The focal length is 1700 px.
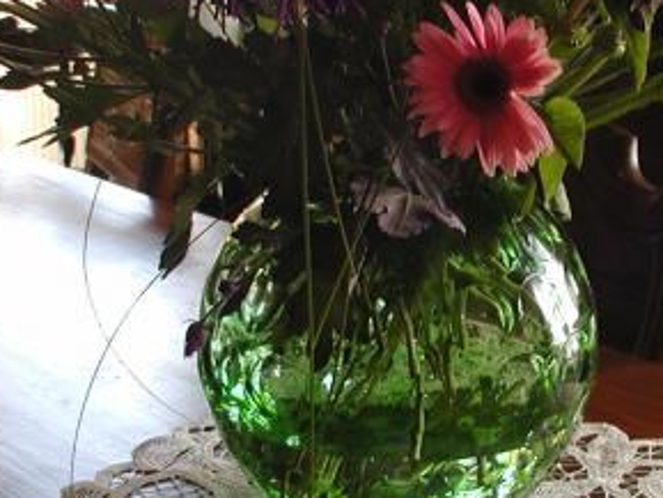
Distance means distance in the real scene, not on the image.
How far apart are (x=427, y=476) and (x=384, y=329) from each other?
0.32ft

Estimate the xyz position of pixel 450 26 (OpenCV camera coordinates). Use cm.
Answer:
(6, -12, 89)

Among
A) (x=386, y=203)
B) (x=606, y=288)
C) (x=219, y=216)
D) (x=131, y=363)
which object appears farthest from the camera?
(x=606, y=288)

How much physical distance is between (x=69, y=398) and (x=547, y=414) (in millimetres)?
429

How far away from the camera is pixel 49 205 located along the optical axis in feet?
5.66

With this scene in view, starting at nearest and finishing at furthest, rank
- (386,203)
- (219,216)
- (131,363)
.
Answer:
1. (386,203)
2. (219,216)
3. (131,363)

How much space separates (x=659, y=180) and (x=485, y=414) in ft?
5.58

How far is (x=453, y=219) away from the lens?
0.84 meters

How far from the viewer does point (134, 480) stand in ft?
3.70

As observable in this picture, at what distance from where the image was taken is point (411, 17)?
894 millimetres

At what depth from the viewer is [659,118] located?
2559 mm

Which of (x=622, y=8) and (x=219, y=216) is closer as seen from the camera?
(x=622, y=8)

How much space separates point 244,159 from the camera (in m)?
0.90

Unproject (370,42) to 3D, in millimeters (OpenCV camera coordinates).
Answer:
(20, -106, 875)

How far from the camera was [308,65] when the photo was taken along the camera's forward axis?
0.86 metres

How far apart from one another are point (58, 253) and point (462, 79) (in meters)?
0.84

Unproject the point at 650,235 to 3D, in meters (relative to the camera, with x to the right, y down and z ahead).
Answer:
(0.26, -0.01, 1.39)

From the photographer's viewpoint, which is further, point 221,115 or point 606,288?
point 606,288

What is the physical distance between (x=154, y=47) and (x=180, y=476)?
1.09 ft

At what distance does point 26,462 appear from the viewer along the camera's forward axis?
1.17m

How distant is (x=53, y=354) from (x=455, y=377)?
1.61 feet

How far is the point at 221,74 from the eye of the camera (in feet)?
2.93

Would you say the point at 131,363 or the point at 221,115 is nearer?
the point at 221,115
